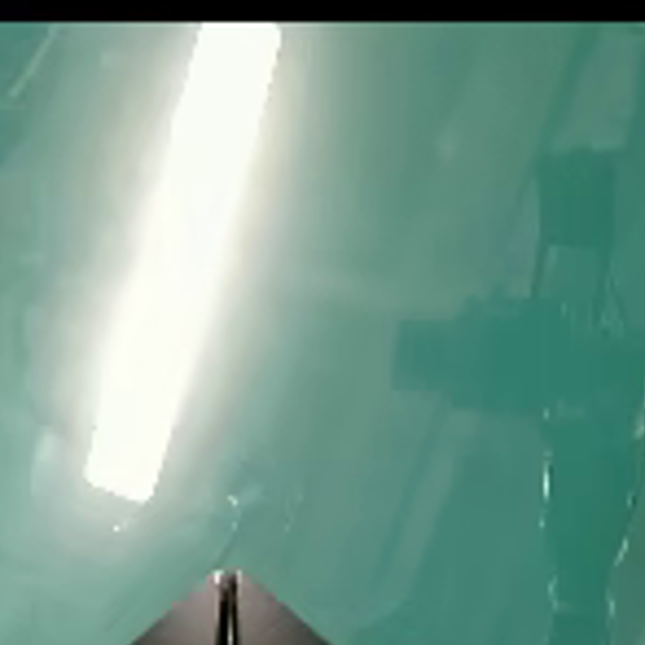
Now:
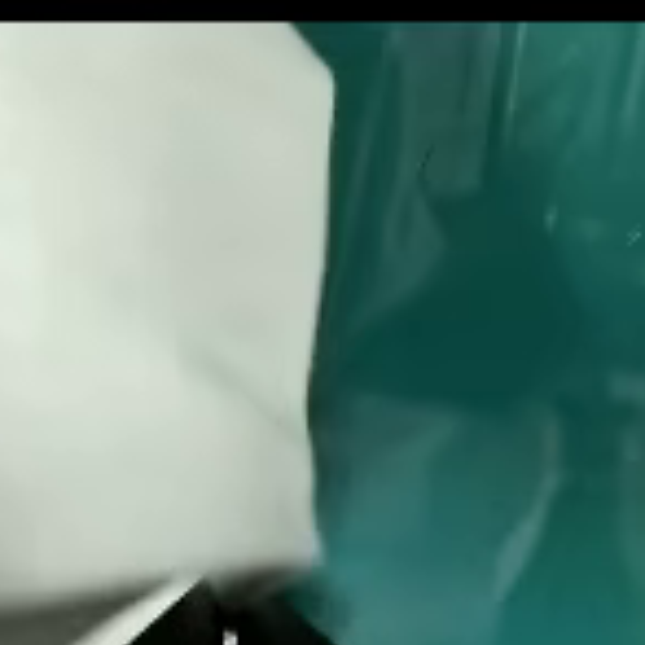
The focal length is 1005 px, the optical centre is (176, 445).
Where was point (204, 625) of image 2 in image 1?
on the gripper
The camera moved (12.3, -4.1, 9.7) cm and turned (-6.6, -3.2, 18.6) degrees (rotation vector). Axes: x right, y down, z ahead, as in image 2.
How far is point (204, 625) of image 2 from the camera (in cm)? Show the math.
In image 1: it moves with the camera, so can't triangulate
Estimated depth: about 14.3 cm
